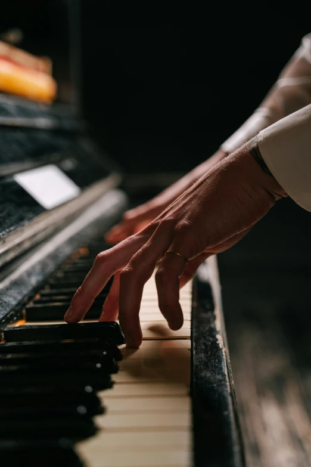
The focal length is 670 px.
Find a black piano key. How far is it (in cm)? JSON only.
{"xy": [66, 332], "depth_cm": 44.0}
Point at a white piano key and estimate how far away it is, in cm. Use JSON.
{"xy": [137, 441], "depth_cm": 34.3}
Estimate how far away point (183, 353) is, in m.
0.425
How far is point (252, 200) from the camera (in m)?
0.446
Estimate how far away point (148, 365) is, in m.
0.412
